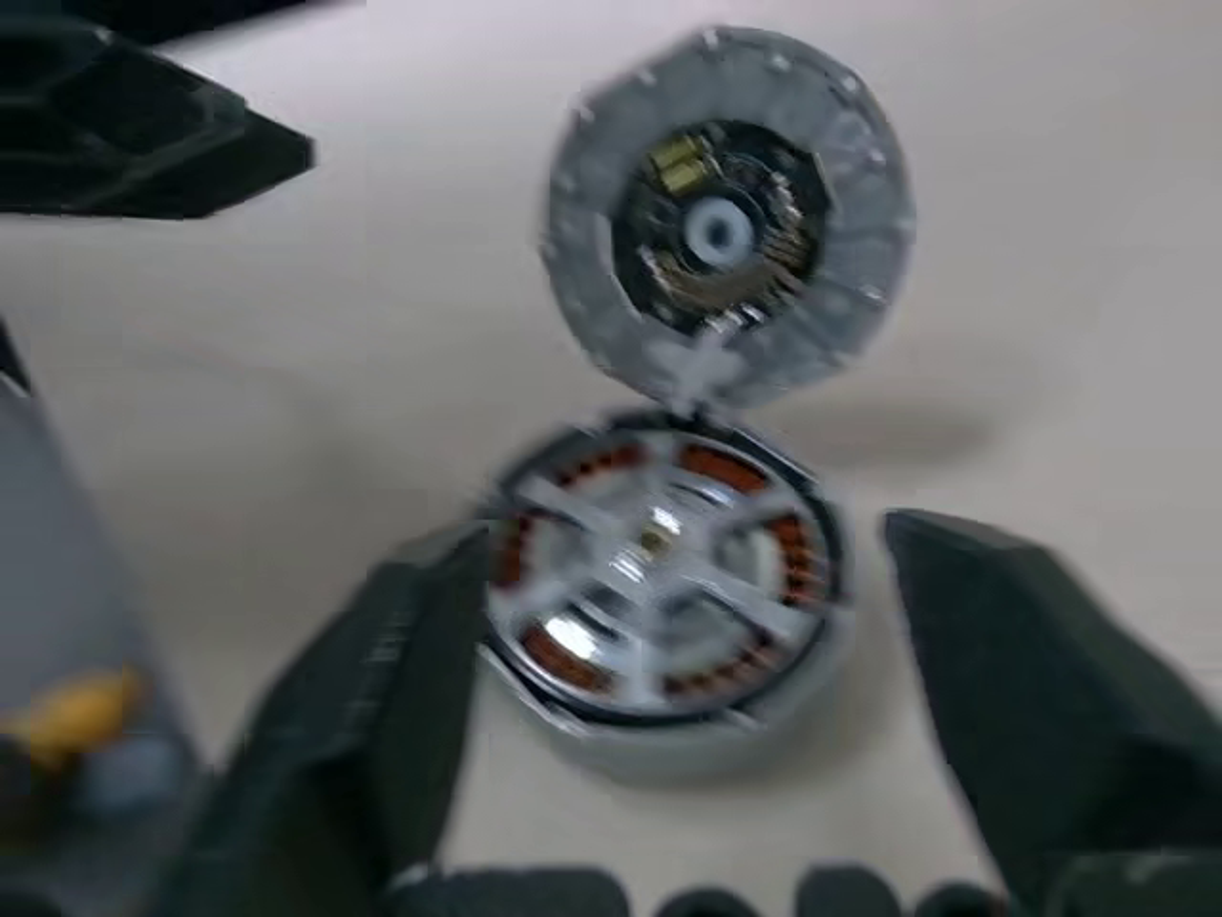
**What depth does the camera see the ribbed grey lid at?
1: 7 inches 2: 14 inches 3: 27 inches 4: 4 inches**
1

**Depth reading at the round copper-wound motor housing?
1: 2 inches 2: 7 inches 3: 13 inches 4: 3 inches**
2

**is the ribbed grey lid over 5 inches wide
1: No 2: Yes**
1

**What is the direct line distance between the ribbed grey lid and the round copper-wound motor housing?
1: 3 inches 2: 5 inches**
2

